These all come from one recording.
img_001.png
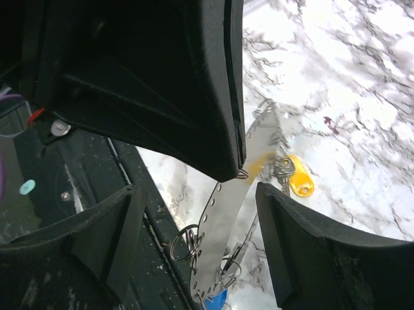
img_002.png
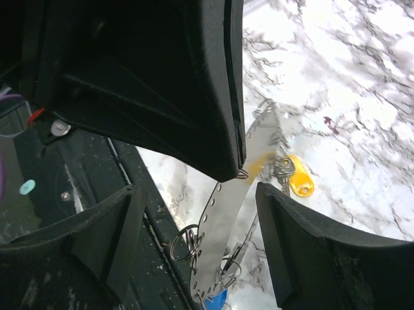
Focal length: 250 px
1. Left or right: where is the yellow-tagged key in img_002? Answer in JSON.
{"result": "right"}
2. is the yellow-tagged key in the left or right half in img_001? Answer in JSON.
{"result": "right"}
